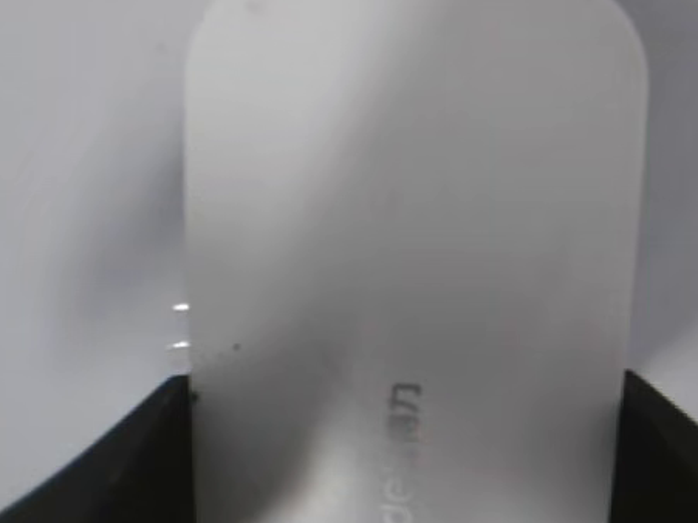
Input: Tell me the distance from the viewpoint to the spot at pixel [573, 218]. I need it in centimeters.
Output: approx. 10.0 cm
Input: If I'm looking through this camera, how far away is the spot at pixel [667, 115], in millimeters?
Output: approx. 141 mm
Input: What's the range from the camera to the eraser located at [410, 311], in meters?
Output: approx. 0.104 m
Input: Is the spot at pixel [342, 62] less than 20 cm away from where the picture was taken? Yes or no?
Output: yes
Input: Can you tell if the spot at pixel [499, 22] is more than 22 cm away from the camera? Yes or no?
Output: no
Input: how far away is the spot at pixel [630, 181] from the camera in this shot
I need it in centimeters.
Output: approx. 9.9 cm
